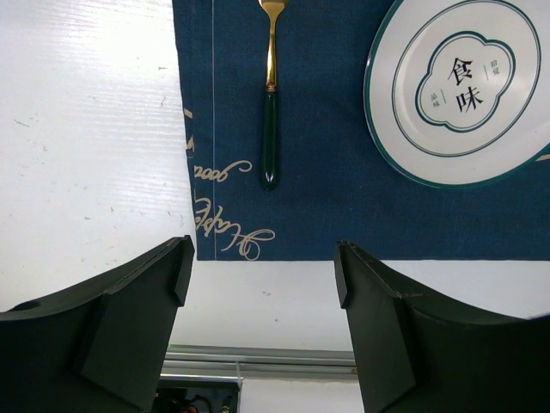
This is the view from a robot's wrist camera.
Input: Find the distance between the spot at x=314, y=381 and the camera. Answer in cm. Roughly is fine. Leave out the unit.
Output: 42
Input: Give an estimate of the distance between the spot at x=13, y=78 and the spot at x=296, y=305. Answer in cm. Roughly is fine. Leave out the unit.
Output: 32
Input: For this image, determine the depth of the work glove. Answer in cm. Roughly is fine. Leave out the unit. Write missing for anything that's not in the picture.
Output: missing
